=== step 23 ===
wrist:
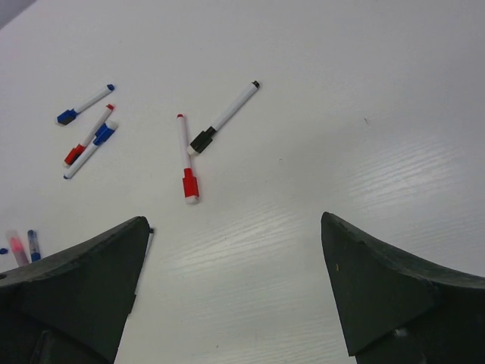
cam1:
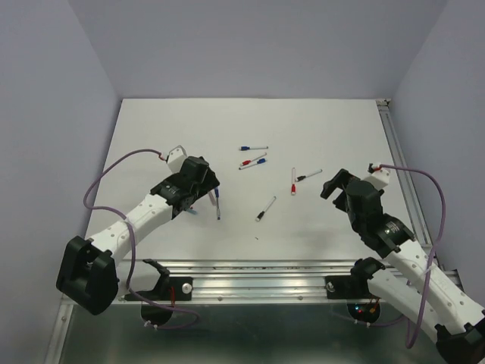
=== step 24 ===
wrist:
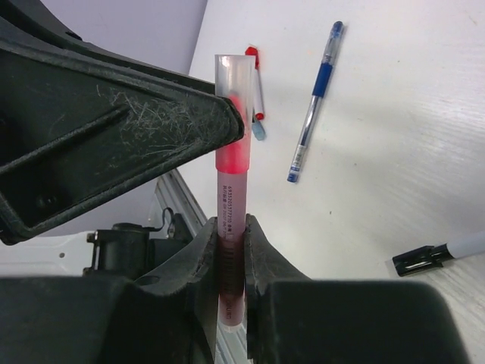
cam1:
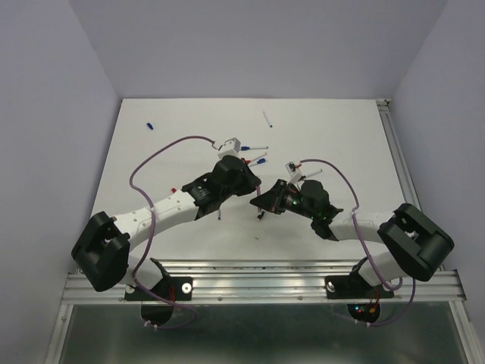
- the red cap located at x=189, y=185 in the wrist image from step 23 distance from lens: 33.9 cm
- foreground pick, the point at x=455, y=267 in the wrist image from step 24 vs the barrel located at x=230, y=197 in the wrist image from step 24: The barrel located at x=230, y=197 in the wrist image from step 24
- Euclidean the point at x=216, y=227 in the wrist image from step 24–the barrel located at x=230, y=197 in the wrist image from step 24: 1.9 cm
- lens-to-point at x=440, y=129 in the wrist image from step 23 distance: 26.3 cm
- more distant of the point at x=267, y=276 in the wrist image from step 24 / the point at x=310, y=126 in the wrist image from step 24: The point at x=310, y=126 in the wrist image from step 24
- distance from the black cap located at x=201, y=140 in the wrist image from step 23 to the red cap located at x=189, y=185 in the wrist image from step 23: 5.3 cm
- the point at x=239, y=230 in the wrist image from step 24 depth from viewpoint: 11.7 cm
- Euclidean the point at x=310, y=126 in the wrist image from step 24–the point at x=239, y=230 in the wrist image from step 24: 19.0 cm
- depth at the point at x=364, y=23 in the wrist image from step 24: 24.1 cm
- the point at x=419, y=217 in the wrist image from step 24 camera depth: 18.5 cm
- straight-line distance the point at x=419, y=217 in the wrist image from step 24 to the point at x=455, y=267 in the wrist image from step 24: 3.4 cm
